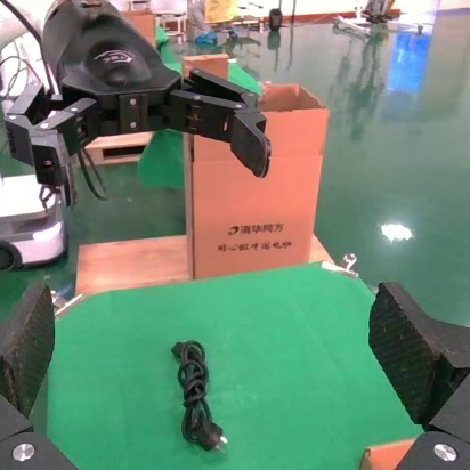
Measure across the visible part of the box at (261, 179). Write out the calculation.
Physical size ~ 44.0 cm
Opposite edges: (186, 183), (320, 177)
Size in pixels = sqrt((320 - 186)**2 + (183 - 177)**2) = 134 px
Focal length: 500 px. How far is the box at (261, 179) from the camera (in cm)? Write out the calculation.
Distance from the camera = focal length * physical size / size in pixels = 500 * 44.0 / 134 = 164.2 cm
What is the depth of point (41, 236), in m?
2.409
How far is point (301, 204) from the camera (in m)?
1.698
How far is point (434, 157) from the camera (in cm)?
281.5
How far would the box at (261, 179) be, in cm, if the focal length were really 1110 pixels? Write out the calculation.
Distance from the camera = focal length * physical size / size in pixels = 1110 * 44.0 / 134 = 364.5 cm
